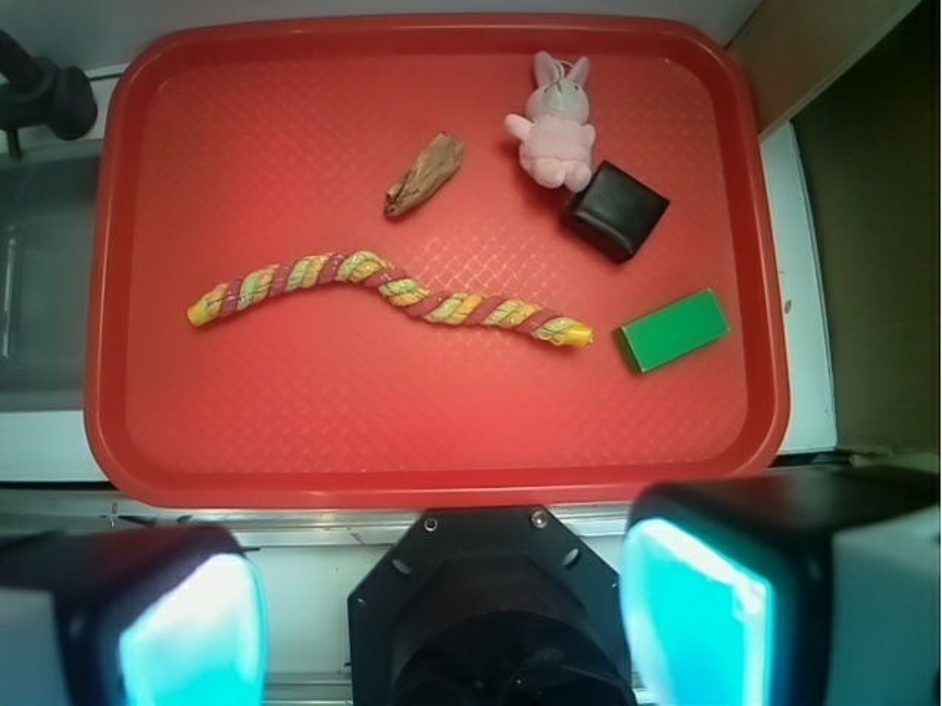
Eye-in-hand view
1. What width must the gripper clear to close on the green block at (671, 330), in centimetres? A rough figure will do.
I'd say 3 centimetres.
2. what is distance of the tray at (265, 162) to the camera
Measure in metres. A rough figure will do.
The camera is 0.30 metres from the tray at (265, 162).
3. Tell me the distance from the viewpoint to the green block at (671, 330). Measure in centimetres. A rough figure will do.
Roughly 29 centimetres.
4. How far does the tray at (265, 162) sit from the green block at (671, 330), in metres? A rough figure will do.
About 0.27 metres, straight-line.
